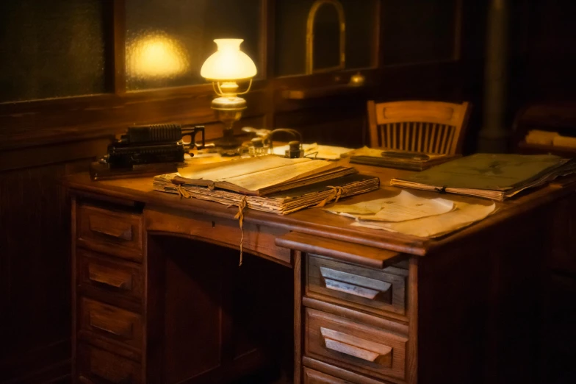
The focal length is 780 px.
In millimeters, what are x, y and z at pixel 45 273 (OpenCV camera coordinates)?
(-883, 295, 2826)

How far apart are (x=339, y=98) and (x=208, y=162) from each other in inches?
62.3

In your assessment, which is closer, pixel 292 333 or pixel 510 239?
pixel 510 239

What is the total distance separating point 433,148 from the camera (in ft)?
12.5

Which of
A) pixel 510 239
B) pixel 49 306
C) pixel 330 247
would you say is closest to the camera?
pixel 330 247

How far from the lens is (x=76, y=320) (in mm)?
2654

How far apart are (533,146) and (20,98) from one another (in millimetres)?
3026

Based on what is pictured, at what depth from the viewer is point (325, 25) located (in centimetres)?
413

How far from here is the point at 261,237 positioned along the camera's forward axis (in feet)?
7.02

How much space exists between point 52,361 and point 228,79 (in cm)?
124

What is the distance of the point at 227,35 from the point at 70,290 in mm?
1319

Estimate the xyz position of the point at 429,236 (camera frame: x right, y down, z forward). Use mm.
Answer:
(332, 104, 1824)

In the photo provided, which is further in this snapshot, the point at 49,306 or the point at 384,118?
the point at 384,118

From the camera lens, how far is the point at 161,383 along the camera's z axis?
2613 millimetres

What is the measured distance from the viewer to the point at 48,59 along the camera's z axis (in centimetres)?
274

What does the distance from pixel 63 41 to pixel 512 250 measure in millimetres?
1698

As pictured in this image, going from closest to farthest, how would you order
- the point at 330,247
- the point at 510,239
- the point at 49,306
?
the point at 330,247 → the point at 510,239 → the point at 49,306

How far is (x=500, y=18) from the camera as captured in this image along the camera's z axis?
491cm

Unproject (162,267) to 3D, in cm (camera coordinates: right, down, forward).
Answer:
(-41, 24, 252)

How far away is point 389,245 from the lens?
5.94 feet

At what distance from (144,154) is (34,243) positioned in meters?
0.55

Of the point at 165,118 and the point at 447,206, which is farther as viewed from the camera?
the point at 165,118

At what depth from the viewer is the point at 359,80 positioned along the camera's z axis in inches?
152
